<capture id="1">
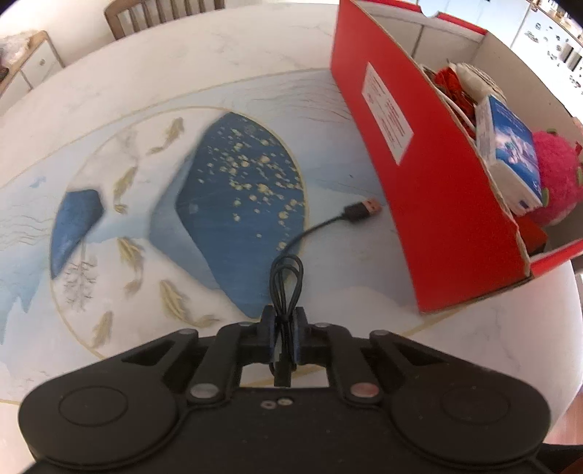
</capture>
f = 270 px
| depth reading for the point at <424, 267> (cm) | 15.3 |
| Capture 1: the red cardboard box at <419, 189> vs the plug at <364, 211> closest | red cardboard box |
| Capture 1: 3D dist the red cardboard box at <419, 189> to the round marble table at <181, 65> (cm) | 31.3 |
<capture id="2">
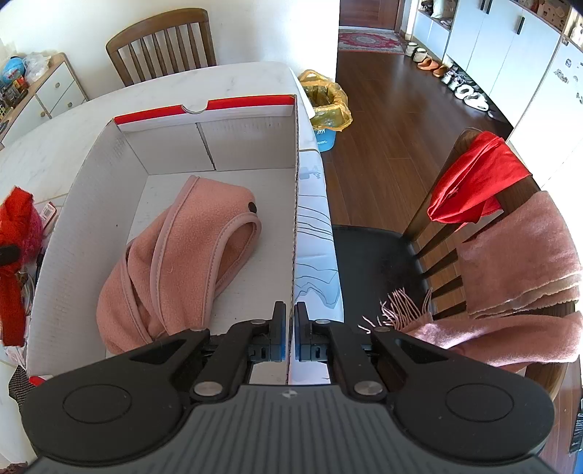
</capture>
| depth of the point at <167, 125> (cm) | 26.9 |
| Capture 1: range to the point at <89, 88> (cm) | 26.8 |
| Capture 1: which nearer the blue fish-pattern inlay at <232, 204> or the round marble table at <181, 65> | blue fish-pattern inlay |
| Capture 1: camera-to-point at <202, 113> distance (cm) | 23.1 |
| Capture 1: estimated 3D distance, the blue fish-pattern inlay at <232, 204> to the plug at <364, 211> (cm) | 9.4 |
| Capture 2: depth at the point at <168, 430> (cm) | 4.3 |
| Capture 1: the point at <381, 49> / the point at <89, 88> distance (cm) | 39.3 |
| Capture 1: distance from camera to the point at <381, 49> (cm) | 13.6 |
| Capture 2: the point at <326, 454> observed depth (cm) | 4.1 |
